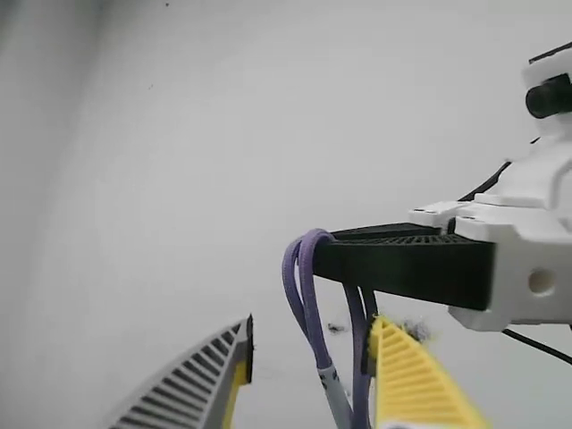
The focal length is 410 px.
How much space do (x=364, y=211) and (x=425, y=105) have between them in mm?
169

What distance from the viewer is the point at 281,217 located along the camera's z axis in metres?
0.611

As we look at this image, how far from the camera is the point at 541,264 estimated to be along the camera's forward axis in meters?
0.145

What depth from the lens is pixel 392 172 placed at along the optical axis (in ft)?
1.812

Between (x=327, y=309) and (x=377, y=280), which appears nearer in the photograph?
(x=377, y=280)

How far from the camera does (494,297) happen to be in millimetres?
146

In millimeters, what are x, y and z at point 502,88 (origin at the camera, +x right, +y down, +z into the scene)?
(287, -156, 518)

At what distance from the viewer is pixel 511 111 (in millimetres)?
508

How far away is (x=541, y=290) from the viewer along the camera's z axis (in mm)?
148

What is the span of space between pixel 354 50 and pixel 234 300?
1.416ft

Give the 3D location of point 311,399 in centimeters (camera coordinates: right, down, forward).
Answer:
(4.5, 24.5, 52.8)

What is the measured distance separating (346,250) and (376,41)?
550 mm

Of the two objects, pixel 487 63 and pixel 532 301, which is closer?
pixel 532 301

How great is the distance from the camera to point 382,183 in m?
0.554

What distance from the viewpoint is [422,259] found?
0.492 ft

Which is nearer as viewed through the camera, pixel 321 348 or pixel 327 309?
pixel 321 348

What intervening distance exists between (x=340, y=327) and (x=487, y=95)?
0.352 m

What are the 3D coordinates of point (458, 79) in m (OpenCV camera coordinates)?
(0.244, -0.176, 0.547)

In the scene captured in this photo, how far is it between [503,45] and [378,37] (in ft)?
0.575

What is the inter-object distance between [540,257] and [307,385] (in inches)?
17.61

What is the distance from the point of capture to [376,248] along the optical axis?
0.513 feet
